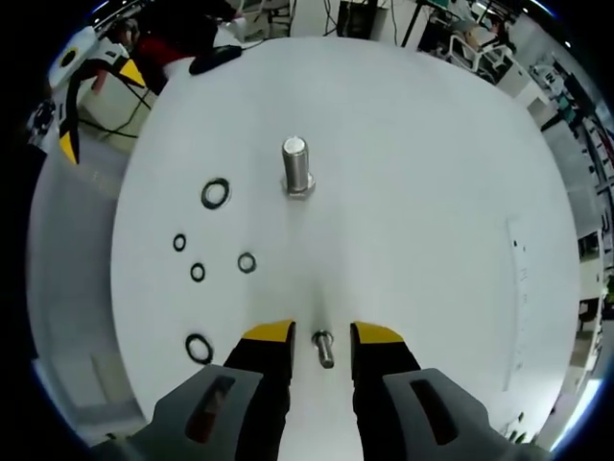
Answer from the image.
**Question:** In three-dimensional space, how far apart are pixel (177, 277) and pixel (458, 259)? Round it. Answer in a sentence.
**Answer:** It comes to 30cm.

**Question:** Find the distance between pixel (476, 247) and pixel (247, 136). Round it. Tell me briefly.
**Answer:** Looks like 30cm.

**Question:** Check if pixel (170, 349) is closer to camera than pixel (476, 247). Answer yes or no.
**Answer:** yes

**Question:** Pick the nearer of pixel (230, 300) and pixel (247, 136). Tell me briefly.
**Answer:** Pixel (230, 300), it seems.

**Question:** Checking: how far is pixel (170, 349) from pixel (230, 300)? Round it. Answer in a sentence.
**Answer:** I'd say 10cm.

